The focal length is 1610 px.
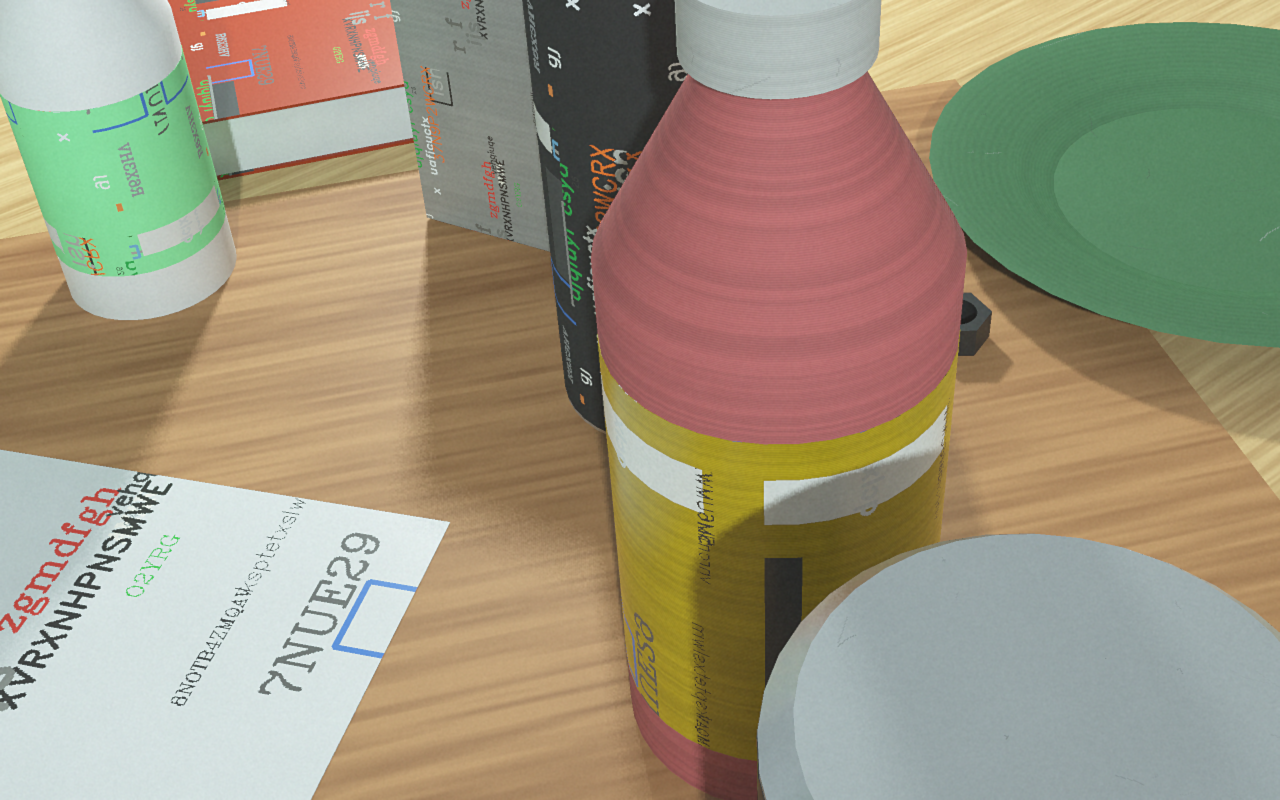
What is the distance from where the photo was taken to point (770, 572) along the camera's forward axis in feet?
0.89

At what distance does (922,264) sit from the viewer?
245mm

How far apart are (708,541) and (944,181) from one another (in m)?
0.21

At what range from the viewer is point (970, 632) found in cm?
18.7

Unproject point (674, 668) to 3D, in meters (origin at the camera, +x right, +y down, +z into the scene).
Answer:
(0.006, 0.050, 0.298)

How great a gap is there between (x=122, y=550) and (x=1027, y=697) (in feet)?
0.84

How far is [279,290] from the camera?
45.2 centimetres

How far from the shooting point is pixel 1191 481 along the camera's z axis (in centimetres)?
37.5

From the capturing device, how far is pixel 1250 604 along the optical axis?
1.136ft

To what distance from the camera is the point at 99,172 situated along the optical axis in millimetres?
414

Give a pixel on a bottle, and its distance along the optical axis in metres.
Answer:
(767, 362), 0.240 metres

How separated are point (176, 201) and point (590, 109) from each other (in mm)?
151

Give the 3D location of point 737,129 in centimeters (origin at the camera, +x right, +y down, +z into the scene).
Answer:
(1.4, -3.9, 23.4)

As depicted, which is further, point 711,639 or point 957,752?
point 711,639

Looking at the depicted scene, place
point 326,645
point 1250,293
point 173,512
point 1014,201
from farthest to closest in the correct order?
point 1014,201 → point 1250,293 → point 173,512 → point 326,645

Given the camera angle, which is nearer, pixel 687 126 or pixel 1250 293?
pixel 687 126

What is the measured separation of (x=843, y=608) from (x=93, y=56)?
0.925ft

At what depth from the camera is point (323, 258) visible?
46.3cm
